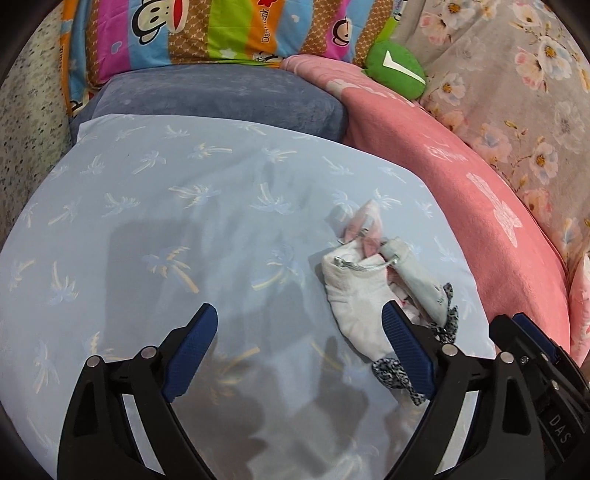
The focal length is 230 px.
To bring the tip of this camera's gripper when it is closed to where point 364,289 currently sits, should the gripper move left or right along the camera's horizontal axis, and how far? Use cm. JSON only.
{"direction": "right", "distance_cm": 5.5}

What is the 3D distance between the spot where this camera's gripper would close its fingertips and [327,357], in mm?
64

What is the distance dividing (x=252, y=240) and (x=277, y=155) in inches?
5.77

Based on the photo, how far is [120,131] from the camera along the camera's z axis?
24.8 cm

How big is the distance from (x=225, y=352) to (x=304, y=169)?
0.769ft

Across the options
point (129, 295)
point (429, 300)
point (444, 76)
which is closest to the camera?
point (129, 295)

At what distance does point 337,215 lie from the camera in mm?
255

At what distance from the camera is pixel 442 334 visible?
0.530 feet

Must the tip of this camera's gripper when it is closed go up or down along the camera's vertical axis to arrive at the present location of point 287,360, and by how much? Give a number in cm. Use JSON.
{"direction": "down", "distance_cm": 5.1}

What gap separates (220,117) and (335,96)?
392 millimetres

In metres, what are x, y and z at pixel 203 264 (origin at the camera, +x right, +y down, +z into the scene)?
(-0.079, 0.019, 0.173)

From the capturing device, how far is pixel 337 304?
0.602 ft

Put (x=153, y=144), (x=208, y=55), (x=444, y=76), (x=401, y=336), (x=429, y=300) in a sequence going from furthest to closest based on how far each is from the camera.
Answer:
1. (x=444, y=76)
2. (x=208, y=55)
3. (x=153, y=144)
4. (x=429, y=300)
5. (x=401, y=336)

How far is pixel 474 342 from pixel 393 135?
19.30 inches

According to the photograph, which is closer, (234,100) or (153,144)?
(153,144)

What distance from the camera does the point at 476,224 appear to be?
36.8cm

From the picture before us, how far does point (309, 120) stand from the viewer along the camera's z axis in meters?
0.578

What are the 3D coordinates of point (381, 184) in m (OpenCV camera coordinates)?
(0.128, -0.090, 0.332)

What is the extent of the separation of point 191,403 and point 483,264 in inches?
20.83

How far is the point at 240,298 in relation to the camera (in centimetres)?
16.7

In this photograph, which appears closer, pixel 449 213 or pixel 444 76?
pixel 449 213

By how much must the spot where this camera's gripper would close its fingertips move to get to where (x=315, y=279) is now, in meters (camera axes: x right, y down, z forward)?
(0.014, -0.002, 0.066)

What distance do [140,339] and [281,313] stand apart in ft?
0.366

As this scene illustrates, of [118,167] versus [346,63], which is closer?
[118,167]

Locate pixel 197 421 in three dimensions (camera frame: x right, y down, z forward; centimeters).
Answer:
(-6.7, 11.7, 10.2)

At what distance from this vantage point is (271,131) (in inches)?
13.15

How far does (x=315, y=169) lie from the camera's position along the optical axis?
29.7 centimetres
